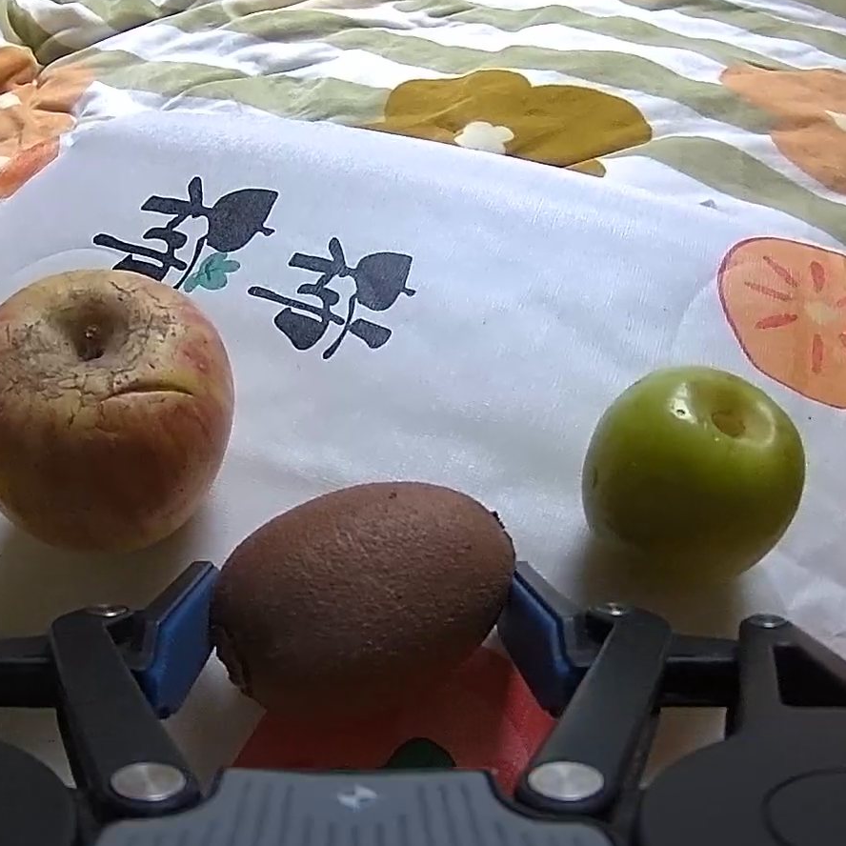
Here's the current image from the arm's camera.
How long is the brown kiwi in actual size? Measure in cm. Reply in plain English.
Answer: Judging from the image, the brown kiwi is about 5.8 centimetres long.
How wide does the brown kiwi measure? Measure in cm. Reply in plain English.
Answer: The estimated width of the brown kiwi is 4.1 centimetres.
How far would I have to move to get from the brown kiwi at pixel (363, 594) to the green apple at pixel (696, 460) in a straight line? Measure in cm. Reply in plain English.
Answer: As the crow flies, the brown kiwi at pixel (363, 594) to the green apple at pixel (696, 460) is 7.6 centimetres.
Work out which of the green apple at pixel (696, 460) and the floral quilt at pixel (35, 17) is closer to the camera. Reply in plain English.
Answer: Between the green apple at pixel (696, 460) and the floral quilt, the lens is nearest to the green apple.
